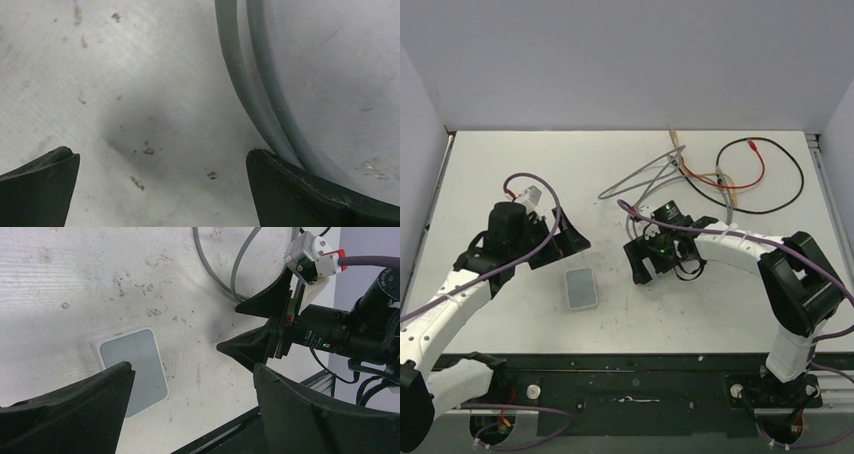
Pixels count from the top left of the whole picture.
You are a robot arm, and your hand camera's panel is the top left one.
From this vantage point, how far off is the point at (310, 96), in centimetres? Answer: Estimated at 14.0 cm.
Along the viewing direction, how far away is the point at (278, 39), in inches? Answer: 5.3 in from the camera.
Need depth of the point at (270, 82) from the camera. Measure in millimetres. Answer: Somewhere near 140 mm.
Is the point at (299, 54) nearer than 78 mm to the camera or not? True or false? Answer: false
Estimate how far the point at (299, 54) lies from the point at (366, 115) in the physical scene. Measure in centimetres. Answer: Just about 4.0 cm.
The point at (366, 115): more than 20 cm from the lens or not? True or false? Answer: false
